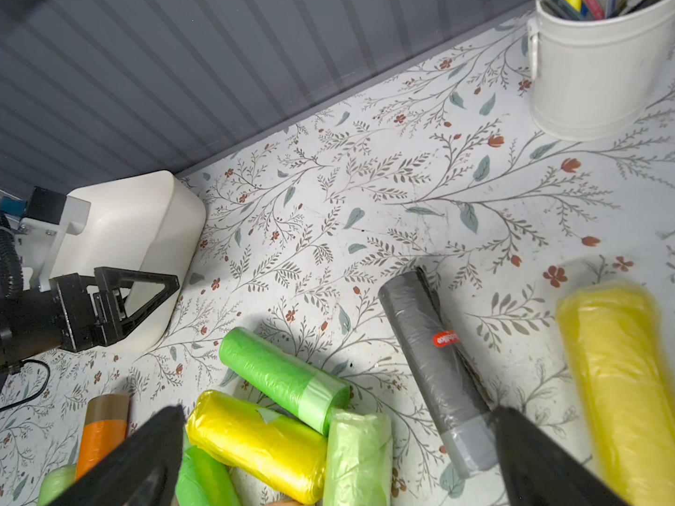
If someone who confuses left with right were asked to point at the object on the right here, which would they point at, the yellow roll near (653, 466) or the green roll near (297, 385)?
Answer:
the green roll
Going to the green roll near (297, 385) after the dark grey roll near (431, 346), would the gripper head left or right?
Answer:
left
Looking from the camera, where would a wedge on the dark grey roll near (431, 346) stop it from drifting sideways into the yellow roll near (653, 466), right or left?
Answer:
right
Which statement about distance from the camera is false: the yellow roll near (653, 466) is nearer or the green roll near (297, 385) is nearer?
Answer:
the green roll is nearer
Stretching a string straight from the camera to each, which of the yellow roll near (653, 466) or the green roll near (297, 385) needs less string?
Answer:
the yellow roll
